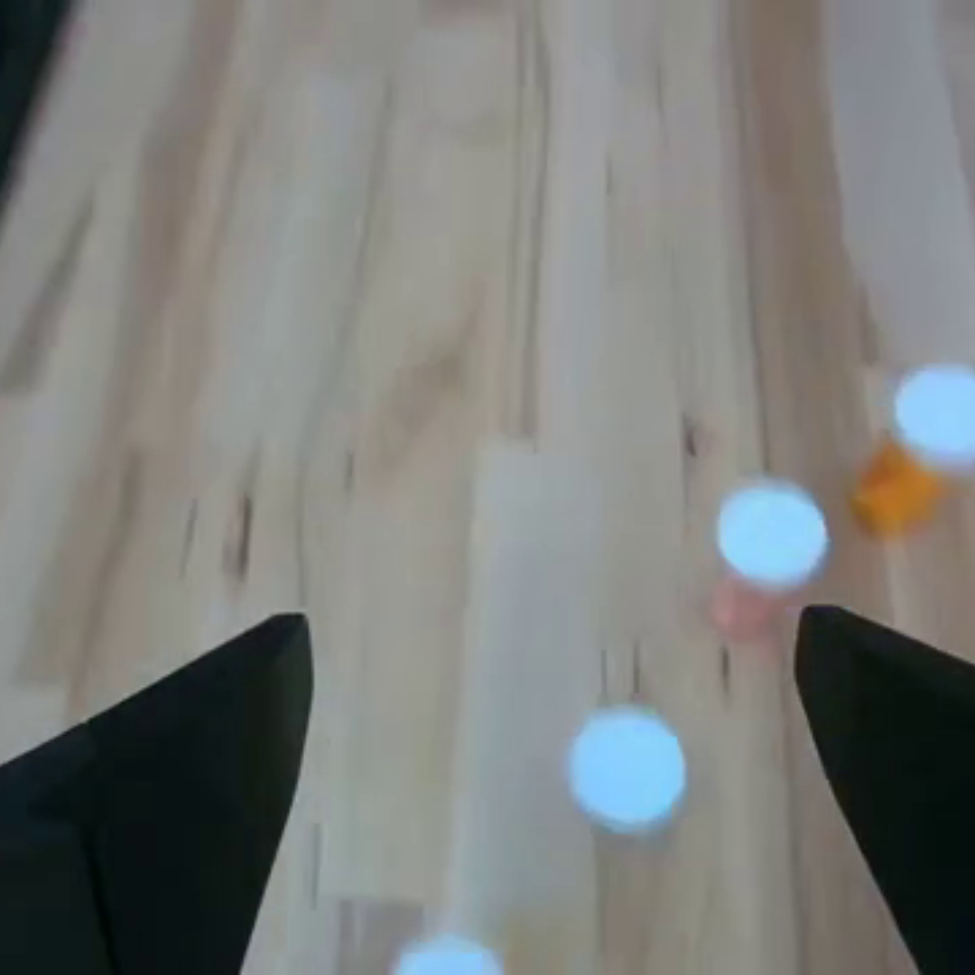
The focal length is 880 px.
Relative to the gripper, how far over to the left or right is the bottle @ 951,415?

right by 11.2 centimeters

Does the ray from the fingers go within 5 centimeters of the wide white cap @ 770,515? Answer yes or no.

no

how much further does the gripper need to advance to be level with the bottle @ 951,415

11.9 centimeters

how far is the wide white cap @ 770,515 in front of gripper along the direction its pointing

10.8 centimeters

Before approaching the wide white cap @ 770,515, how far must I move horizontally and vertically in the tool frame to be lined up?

right by 6.5 centimeters, down by 2.4 centimeters

